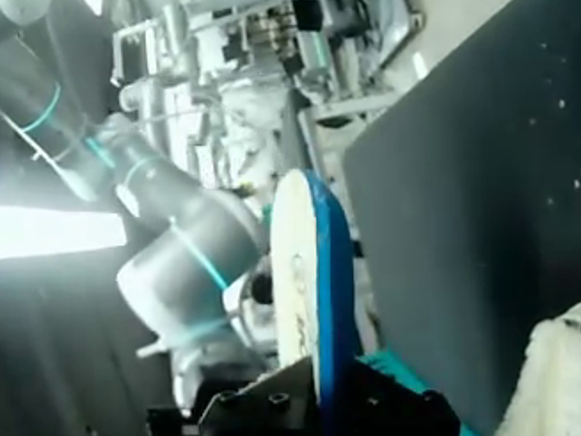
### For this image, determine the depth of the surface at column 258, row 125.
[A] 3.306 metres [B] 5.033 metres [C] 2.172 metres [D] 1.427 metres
B

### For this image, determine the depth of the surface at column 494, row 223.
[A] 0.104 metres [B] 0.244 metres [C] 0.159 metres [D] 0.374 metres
B

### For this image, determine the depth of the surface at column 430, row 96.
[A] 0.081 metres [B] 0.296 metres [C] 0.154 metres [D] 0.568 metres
B

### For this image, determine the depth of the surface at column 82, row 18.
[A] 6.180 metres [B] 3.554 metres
B

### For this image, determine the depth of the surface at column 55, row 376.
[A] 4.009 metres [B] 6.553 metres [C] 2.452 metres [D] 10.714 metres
C

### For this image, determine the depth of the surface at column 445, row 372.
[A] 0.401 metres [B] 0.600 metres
A

